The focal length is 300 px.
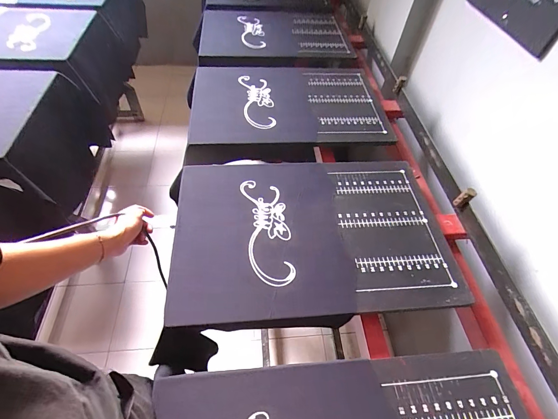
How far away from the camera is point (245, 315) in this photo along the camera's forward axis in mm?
554

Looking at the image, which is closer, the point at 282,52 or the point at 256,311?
the point at 256,311

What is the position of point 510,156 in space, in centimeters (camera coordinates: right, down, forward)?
(78.7, -17.8, 102.5)

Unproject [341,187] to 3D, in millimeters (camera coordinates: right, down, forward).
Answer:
(158, -55, 769)

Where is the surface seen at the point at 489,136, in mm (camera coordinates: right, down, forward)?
(742, -257, 1064)

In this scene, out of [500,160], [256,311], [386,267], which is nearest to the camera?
[256,311]

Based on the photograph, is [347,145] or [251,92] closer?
[347,145]

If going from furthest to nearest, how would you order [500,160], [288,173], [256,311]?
[500,160] > [288,173] > [256,311]

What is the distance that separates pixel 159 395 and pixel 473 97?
4.127ft

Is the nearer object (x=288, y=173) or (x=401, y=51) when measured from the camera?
(x=288, y=173)

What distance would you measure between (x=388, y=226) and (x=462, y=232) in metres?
0.19

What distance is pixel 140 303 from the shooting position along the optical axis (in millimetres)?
1537

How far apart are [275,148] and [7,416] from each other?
0.77 metres

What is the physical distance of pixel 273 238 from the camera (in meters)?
0.67

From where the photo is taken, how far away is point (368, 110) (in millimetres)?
1000

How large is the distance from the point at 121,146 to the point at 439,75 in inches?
79.49

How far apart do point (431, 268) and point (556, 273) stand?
0.73m

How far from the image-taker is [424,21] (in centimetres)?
102.2

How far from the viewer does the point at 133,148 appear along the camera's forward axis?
2172 mm

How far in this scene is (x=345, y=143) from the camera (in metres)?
0.90

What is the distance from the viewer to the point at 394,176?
0.80 metres

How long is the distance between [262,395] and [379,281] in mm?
308

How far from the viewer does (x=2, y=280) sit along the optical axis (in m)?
0.43
